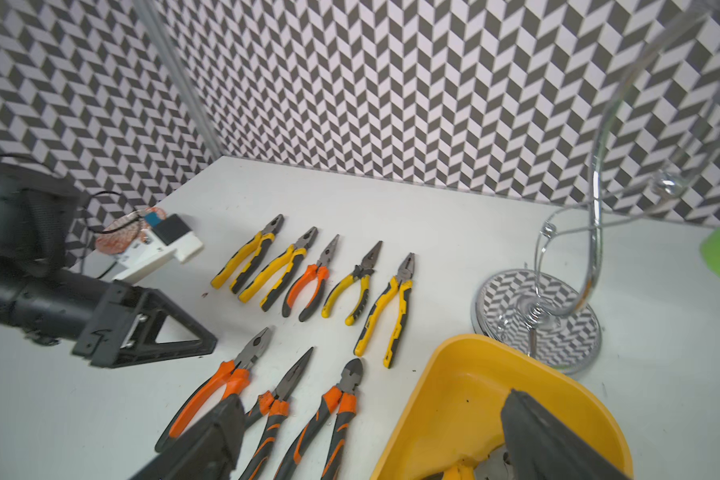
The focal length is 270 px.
Tool tip moves 31 centimeters along its heading. Still short of the orange pliers located at 233,372 afterwards? no
Please report the distance between the lens and the yellow-and-black pliers located at 260,244. Report lengths in cm. Number only. 48.8
Tell me if the yellow-and-black pliers located at 260,244 is further right than the fingers. no
